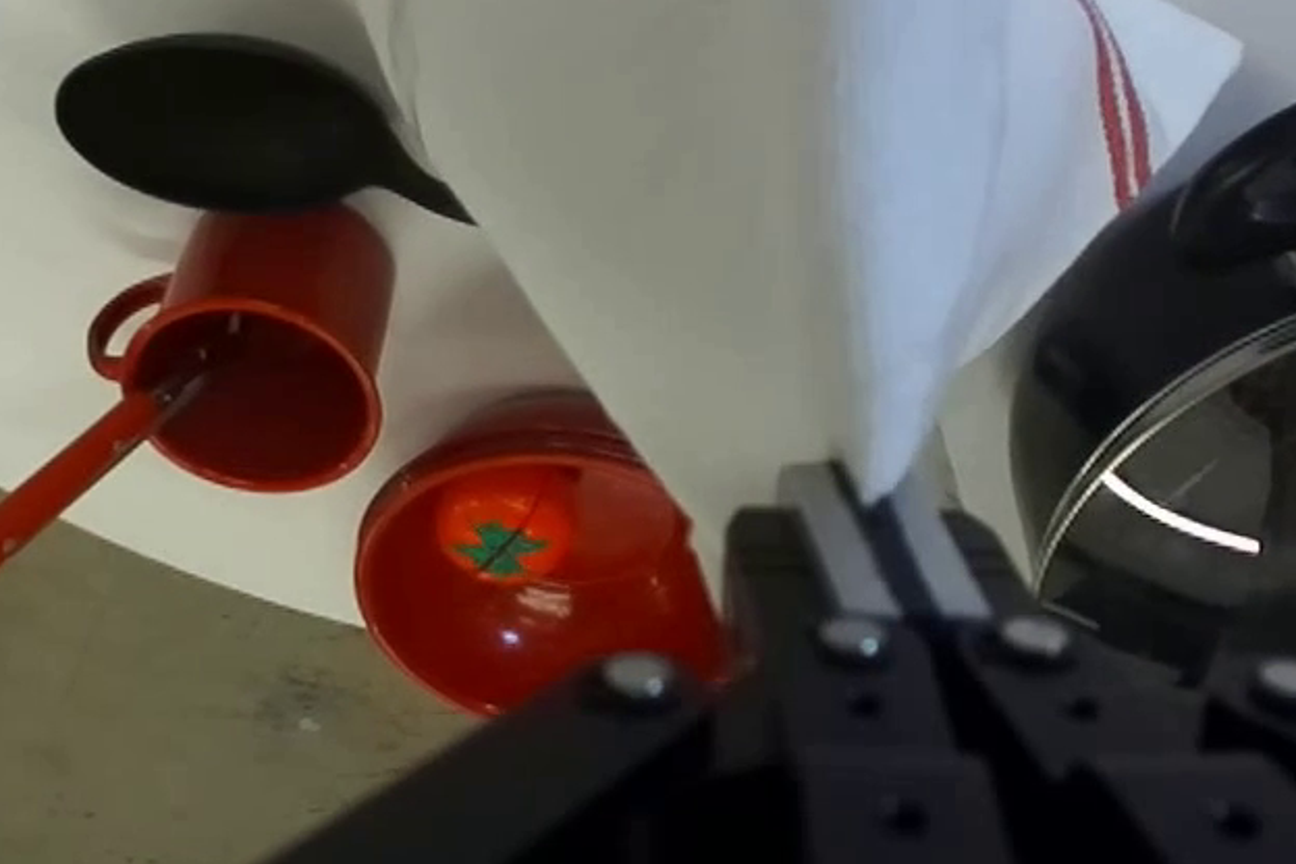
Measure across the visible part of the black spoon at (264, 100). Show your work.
Actual size ≈ 6.1 cm
Edges: (259, 210), (267, 40)
Size in the image = √((267 - 259)² + (210 - 40)²) = 170 px
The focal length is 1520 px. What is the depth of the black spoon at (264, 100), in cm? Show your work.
Depth = focal length · actual size / size in the image = 1520 · 6.1 / 170 = 54.5 cm
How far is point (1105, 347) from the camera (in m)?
0.479
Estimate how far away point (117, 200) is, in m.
0.577
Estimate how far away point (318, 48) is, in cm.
52.7
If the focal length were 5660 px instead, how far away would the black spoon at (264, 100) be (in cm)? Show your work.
Depth = focal length · actual size / size in the image = 5660 · 6.1 / 170 = 203.1 cm
